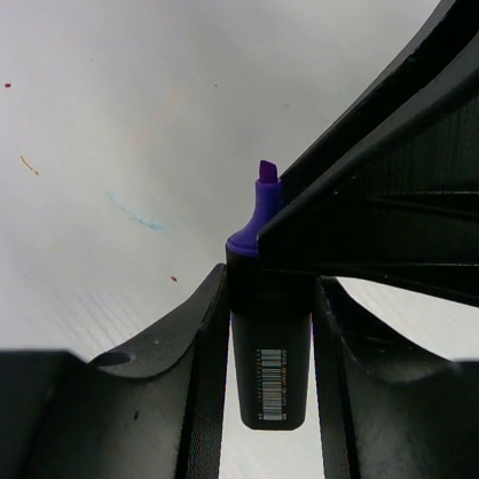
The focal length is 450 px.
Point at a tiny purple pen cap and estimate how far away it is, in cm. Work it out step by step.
Position in the image: (269, 187)
Edges: (241, 253), (276, 170)
Size in pixels = sqrt((276 - 241)^2 + (253 - 170)^2) = 90 px
Physical size: about 2.6 cm
Distance = focal length * physical size / size in pixels = 450 * 2.6 / 90 = 13.0 cm
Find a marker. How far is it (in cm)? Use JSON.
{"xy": [269, 300], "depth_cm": 13.7}
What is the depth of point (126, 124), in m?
0.248
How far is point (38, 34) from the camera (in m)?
0.243
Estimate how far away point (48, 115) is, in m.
0.241
